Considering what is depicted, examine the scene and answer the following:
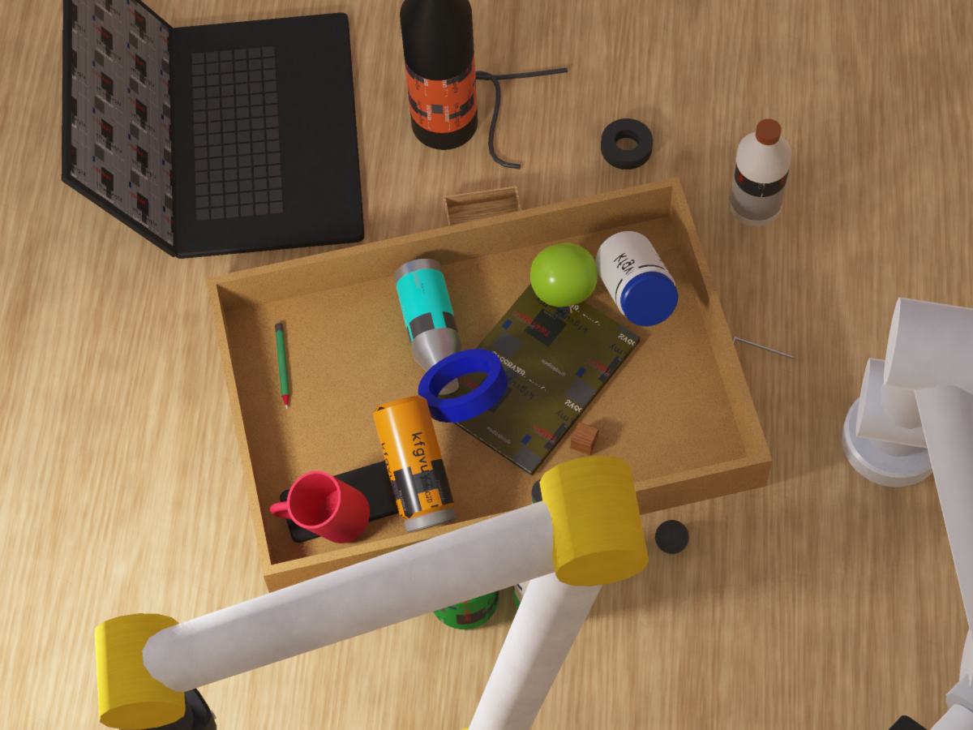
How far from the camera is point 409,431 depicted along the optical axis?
2246 mm

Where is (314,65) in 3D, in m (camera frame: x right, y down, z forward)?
(-0.230, -0.400, 2.624)

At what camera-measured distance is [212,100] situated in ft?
8.535

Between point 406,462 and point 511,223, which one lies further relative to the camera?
point 511,223

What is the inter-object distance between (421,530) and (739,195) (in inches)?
23.03

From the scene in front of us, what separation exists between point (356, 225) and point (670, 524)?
1.881 feet

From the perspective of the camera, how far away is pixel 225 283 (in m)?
2.406

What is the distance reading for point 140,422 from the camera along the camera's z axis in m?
2.402

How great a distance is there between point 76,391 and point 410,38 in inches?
23.51

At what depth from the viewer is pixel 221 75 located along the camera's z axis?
8.593 feet

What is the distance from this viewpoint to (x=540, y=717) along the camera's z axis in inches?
87.36

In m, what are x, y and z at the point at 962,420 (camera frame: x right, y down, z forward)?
(0.483, 0.056, 1.991)

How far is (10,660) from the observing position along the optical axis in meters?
2.267

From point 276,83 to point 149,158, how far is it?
0.215 meters

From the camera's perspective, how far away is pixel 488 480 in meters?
2.351

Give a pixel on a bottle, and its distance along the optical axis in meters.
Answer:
[427,314], 2.387 meters

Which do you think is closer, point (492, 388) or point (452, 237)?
point (492, 388)

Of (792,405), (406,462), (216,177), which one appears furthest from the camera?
(216,177)
